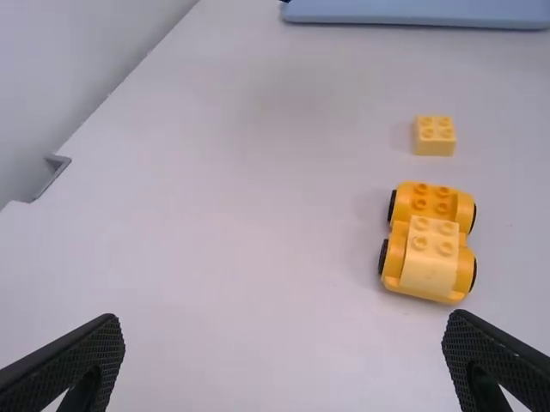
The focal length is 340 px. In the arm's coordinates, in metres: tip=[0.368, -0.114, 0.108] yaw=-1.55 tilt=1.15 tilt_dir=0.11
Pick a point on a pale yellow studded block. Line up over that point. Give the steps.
Pale yellow studded block: at (434, 130)
Where the gripper would land: (326, 410)
Offset right in the picture ≈ 0.121 m
Offset up in the picture ≈ 0.220 m
Picture right, in the arm's axes = (cos(yaw), sin(yaw)) = (cos(-1.55), sin(-1.55)) = (0.021, -1.000)
Picture up, in the arm's axes = (-sin(yaw), cos(yaw)) = (1.000, 0.021)
Move = offset right × picture right + offset up × picture up = 0.121 × (0.021, -1.000) + 0.220 × (1.000, 0.021) = (0.223, -0.116) m
Target = tip + move = (0.368, -0.114) + (0.223, -0.116) = (0.591, -0.230) m
Distance to move = √(0.223² + (-0.116)²) = 0.251 m
Lined up to begin with (within 0.02 m)? 0.251 ≥ 0.02, so no
